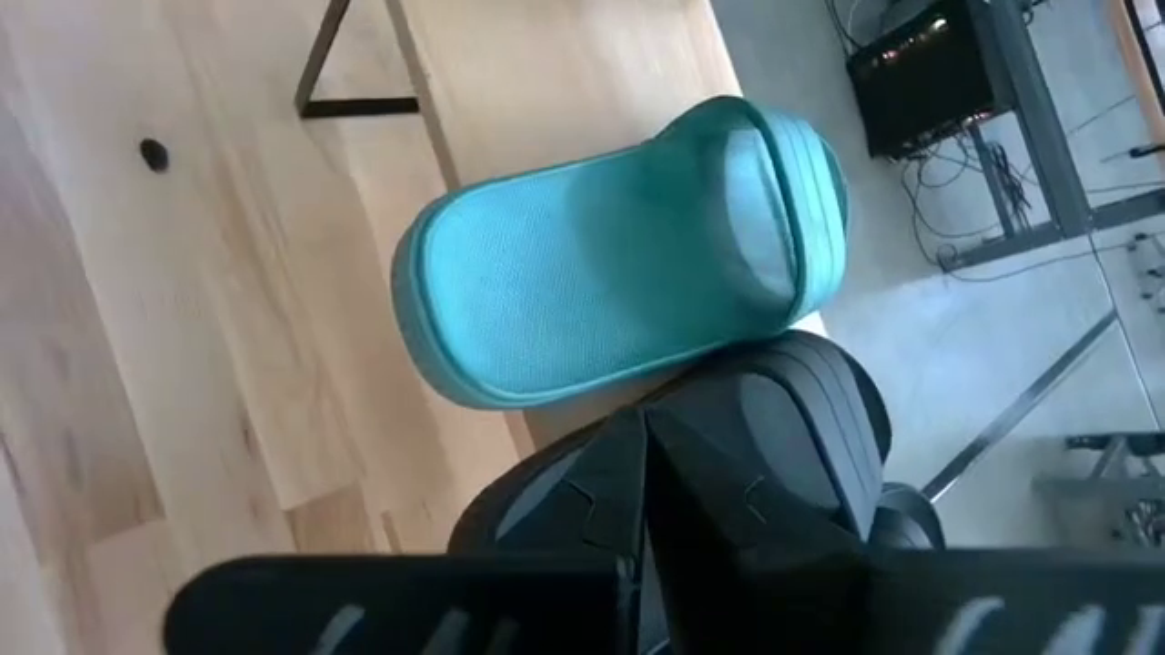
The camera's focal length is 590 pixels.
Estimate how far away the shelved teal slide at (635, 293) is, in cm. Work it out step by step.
Physical span ≈ 8.4 cm
Edge pixels: (588, 160), (662, 366)
Span in pixels = sqrt((662 - 588)^2 + (366 - 160)^2) = 219 px
Distance = focal length * physical span / span in pixels = 590 * 8.4 / 219 = 22.6 cm
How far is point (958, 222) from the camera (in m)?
2.75
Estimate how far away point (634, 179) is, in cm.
23.9
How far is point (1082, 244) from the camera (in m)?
4.15
